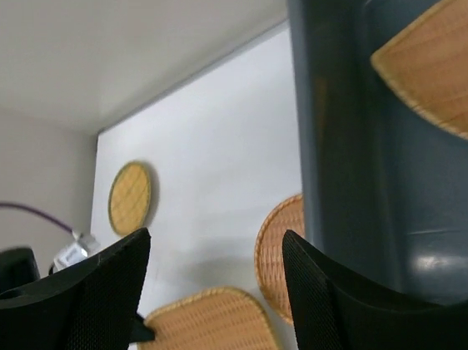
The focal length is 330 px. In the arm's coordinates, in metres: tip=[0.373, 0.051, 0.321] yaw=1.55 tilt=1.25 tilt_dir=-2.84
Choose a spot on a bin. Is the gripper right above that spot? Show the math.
Bin: pixel (346, 162)
Spot straight below the gripper: (408, 260)
Error right in the image ≈ -0.024 m
Error up in the image ≈ 0.098 m
Image right, in the arm's axes = (cos(yaw), sin(yaw)) = (cos(1.55), sin(1.55)) = (0.021, 1.000)
Image up, in the arm's axes = (-sin(yaw), cos(yaw)) = (-1.000, 0.021)
Move = error right × image right + error up × image up = -0.024 × (0.021, 1.000) + 0.098 × (-1.000, 0.021) = (-0.099, -0.022) m
Target = tip + move = (0.373, 0.051) + (-0.099, -0.022) = (0.274, 0.029) m
Length of the move = √((-0.099)² + (-0.022)²) = 0.101 m
Lined up (within 0.02 m)? 0.101 ≥ 0.02, so no
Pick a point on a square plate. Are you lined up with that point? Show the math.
Square plate: pixel (213, 346)
Spot straight below the gripper: (408, 260)
Error right in the image ≈ -0.248 m
Error up in the image ≈ -0.113 m
Image right, in the arm's axes = (cos(yaw), sin(yaw)) = (cos(1.55), sin(1.55)) = (0.021, 1.000)
Image up, in the arm's axes = (-sin(yaw), cos(yaw)) = (-1.000, 0.021)
Move = error right × image right + error up × image up = -0.248 × (0.021, 1.000) + (-0.113) × (-1.000, 0.021) = (0.108, -0.250) m
Target = tip + move = (0.373, 0.051) + (0.108, -0.250) = (0.481, -0.199) m
Length of the move = √(0.108² + (-0.250)²) = 0.272 m
Lined up (within 0.02 m)? 0.272 ≥ 0.02, so no
